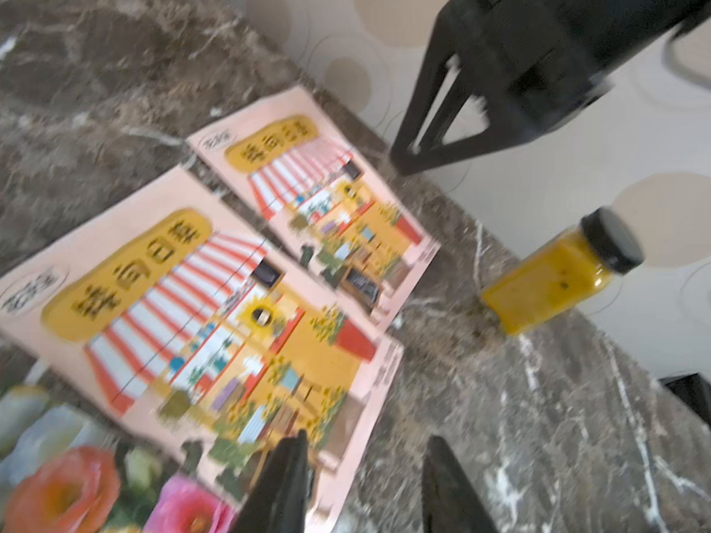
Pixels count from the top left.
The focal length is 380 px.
fingertips to the shop packet at [204, 312]:
5.0 inches
